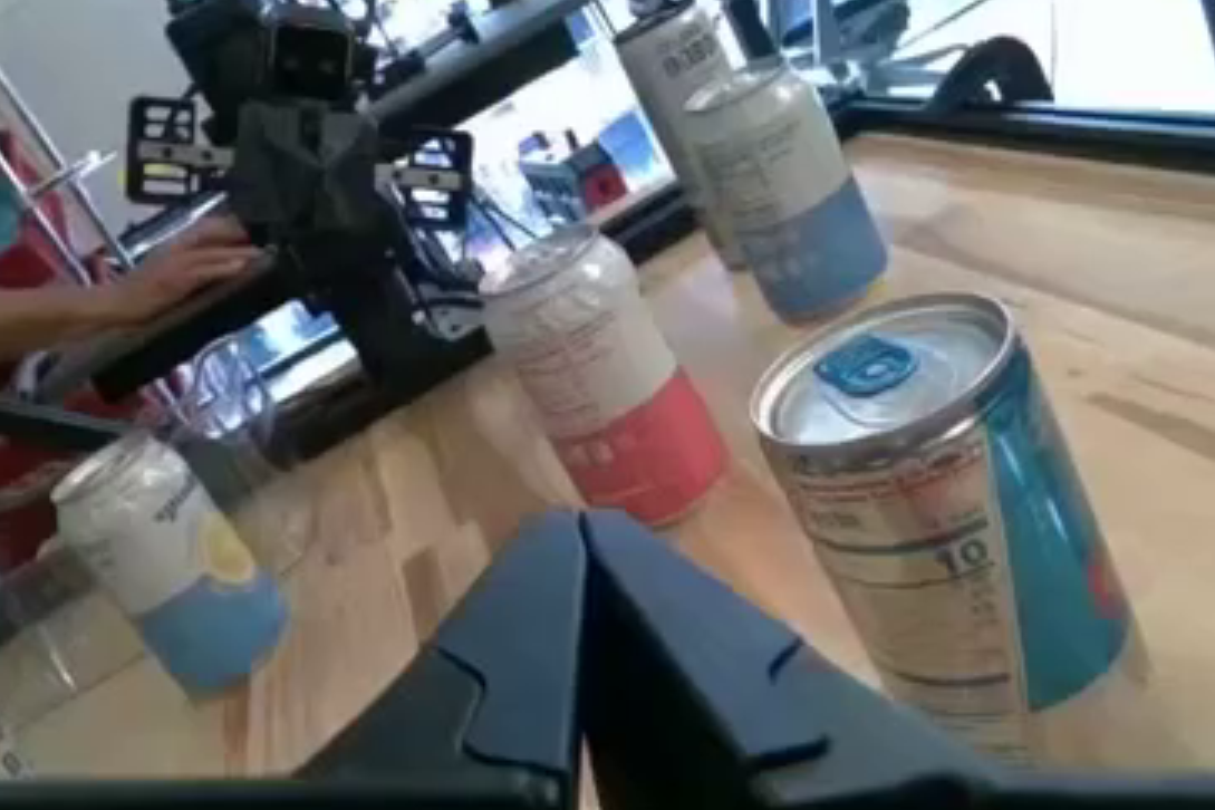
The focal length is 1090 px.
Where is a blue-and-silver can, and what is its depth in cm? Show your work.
Location: (788, 199)
Edge pixels: (720, 220), (849, 164)
Apparent size = sqrt((849 - 720)^2 + (220 - 164)^2) = 141 px
Physical size: about 6.6 cm
Depth = focal length * physical size / apparent size = 1090 * 6.6 / 141 = 51.0 cm
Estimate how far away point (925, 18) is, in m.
3.128
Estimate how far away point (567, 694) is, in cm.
6.8
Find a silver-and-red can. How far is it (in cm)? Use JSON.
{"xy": [671, 48], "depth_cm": 60.9}
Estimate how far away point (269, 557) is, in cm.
65.5
